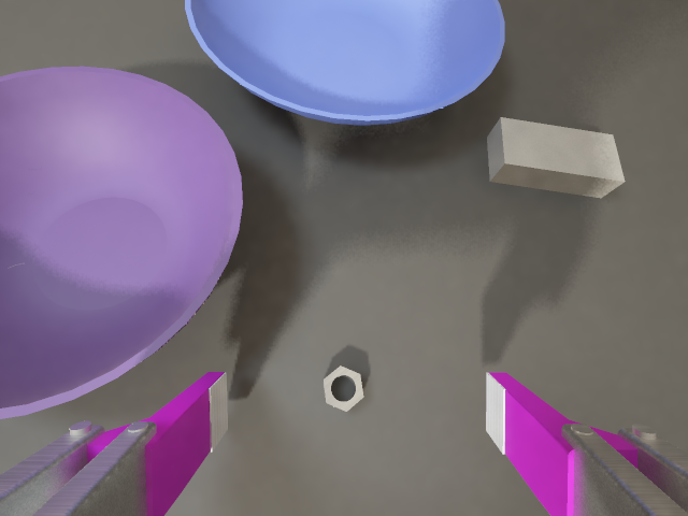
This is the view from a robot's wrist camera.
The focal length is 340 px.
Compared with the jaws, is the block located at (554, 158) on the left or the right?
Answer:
Right.
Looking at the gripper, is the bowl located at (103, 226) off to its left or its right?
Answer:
Left.
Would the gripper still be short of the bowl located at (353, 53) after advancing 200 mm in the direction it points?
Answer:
Nope.
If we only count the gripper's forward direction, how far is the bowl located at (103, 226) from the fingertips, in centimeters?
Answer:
3 cm.
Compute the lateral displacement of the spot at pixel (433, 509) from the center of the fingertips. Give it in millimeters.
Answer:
Right 32 mm.
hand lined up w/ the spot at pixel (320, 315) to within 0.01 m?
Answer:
Nope.
